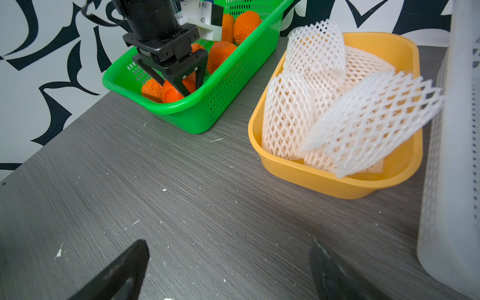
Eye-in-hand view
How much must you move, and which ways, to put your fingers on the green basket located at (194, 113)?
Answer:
2.3 inches to the left, 0.9 inches up and 7.4 inches forward in the hand's frame.
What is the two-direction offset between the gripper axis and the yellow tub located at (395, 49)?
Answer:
Move 9.1 inches to the right and 4.0 inches up to align with the yellow tub.
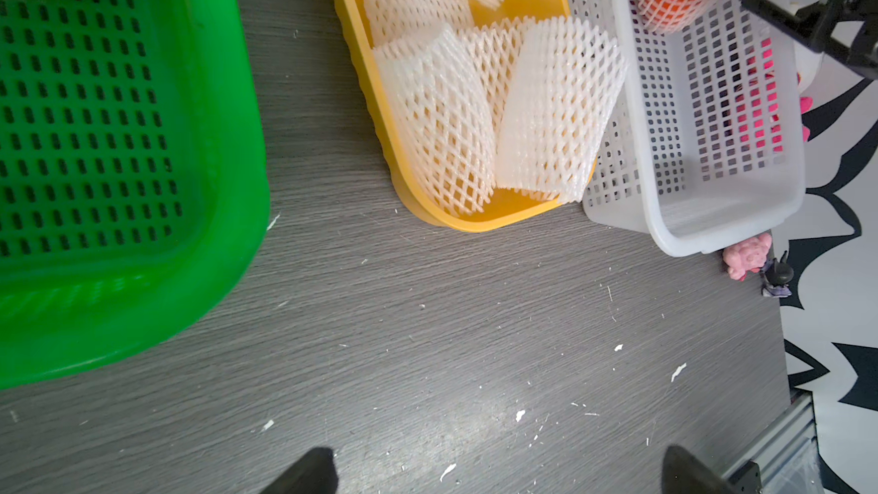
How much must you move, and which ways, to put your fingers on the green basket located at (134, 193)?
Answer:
7.5 inches to the left, 1.7 inches up and 4.6 inches forward in the hand's frame.
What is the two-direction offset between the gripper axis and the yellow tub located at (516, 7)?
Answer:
Move 0.8 inches to the right and 5.7 inches up to align with the yellow tub.
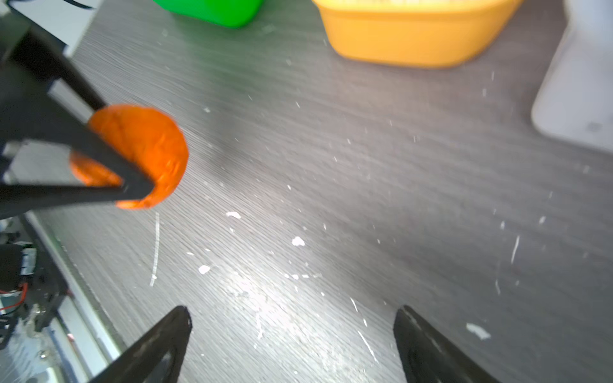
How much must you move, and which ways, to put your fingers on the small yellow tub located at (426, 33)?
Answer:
3.6 inches to the right, 4.5 inches up and 4.8 inches forward in the hand's frame.
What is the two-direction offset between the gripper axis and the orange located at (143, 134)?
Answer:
Move 3.8 inches to the left and 2.3 inches up to align with the orange located at (143, 134).
